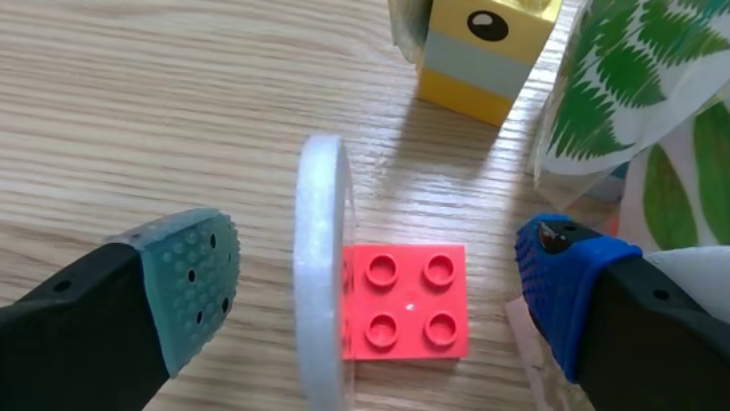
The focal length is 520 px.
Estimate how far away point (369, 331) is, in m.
0.150
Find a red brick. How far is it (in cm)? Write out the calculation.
Pixel: (406, 303)
Edge pixels: (405, 244), (405, 359)
Apparent size = 359 − 244 = 115 px
Actual size ≈ 3.4 cm
Depth = focal length × actual size / apparent size = 520 × 3.4 / 115 = 15.4 cm
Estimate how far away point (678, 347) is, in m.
0.081
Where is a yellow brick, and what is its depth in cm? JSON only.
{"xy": [505, 22], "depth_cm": 13.4}
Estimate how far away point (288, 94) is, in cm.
18.4
